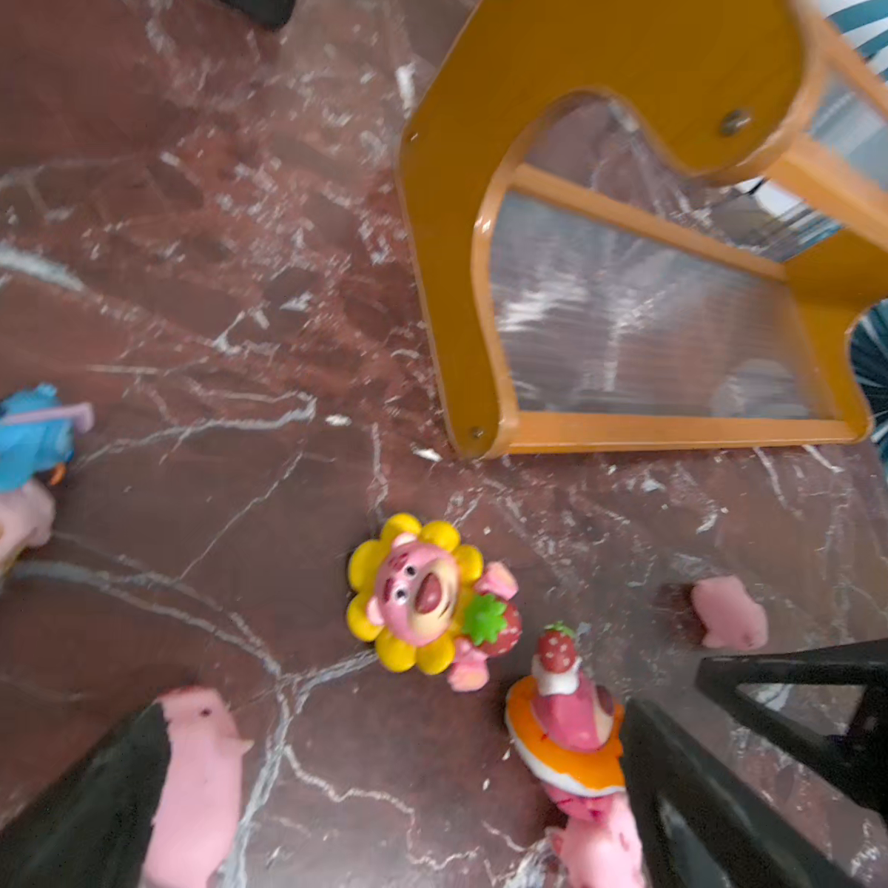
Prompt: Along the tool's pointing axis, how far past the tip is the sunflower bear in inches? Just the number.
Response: 3.1

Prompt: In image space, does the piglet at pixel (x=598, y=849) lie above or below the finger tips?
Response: below

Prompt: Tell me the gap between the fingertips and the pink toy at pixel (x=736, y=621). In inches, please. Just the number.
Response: 11.6

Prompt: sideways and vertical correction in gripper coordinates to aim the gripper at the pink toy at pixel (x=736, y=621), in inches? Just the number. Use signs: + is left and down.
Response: (-8.2, 5.4)

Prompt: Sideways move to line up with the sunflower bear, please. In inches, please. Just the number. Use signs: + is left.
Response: -0.6

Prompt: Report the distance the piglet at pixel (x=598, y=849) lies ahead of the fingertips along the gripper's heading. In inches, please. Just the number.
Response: 1.9

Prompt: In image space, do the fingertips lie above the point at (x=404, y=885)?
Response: yes

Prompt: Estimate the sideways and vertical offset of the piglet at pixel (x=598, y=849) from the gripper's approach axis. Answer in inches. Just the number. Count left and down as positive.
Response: (-3.3, 5.6)

